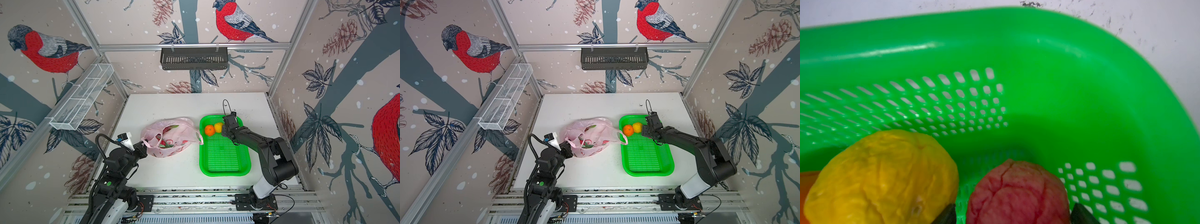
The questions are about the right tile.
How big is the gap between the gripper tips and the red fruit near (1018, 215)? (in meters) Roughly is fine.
About 0.02 meters.
